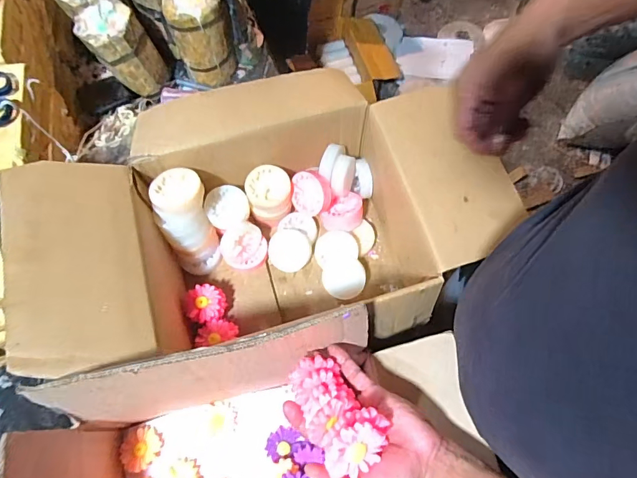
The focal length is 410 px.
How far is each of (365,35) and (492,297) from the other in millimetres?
1514

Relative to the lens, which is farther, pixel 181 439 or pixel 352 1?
pixel 352 1

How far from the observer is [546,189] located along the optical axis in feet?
4.851

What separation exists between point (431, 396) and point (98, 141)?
580 millimetres

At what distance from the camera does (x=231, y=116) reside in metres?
0.595

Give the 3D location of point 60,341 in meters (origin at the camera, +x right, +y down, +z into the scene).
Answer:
(-0.259, 0.103, 0.424)

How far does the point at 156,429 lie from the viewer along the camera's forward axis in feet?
1.875

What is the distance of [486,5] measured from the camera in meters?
1.816

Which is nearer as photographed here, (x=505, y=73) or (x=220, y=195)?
(x=505, y=73)

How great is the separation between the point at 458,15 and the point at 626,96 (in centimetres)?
78.7

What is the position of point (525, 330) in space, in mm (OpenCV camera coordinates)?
(141, 62, 275)

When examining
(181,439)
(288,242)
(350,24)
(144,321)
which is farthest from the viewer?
(350,24)

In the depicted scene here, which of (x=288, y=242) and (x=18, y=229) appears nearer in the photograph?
(x=18, y=229)

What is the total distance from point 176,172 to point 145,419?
0.339 meters

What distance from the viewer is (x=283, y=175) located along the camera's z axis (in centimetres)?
63.8

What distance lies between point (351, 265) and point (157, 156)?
0.310 m

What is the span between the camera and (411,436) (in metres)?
0.379

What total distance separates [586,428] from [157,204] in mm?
517

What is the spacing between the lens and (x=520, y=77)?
1.185 feet

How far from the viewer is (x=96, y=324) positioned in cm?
45.5

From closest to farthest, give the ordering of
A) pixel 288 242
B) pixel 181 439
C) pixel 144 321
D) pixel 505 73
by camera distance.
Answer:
1. pixel 505 73
2. pixel 144 321
3. pixel 181 439
4. pixel 288 242

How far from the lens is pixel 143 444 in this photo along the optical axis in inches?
22.06

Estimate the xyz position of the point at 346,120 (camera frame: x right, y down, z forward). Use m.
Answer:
(0.042, -0.175, 0.612)
